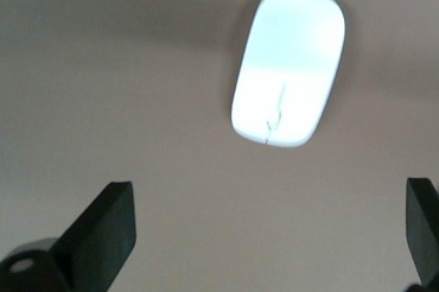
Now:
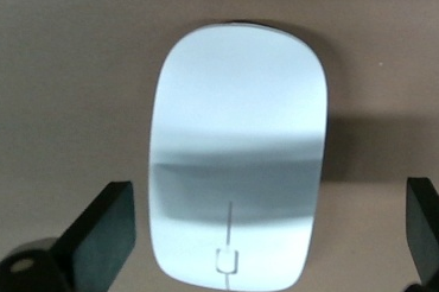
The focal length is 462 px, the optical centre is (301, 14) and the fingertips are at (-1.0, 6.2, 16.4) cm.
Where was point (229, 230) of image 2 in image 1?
[280, 98]
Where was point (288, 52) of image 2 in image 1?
[327, 9]
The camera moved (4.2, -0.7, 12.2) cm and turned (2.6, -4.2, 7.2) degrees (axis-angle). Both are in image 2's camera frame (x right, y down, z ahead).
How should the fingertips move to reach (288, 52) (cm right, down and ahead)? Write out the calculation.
In image 1: (327, 9)
Lens distortion: small
Corrected for the turn = (327, 9) rotated by (-2.6, 4.2, -7.2) degrees = (362, 25)
Disparity in x = 362 - 288 = 74 px
Pixels from centre = 362 - 301 = 61 px
Depth = (focal length * move right - pixels from centre * move ahead) / disparity = (462 * 4.2 - 61 * 12.2) / 74 = (1940.4 - 744.2) / 74 = 1196.2 / 74 = 16.2 cm
Right of the camera = (x - centre x) * depth / focal length = (288 - 301) * 16.2 / 462 = -0.5 cm
Down from the camera = (y - centre y) * depth / focal length = (52 - 14) * 16.2 / 462 = 1.3 cm
Offset = (right, down, depth) - fingertips = (-0.5, 1.3, 16.2) - (-1.0, 6.2, 16.4) = (0.5, -4.9, -0.2) cm
Between the fingers? no
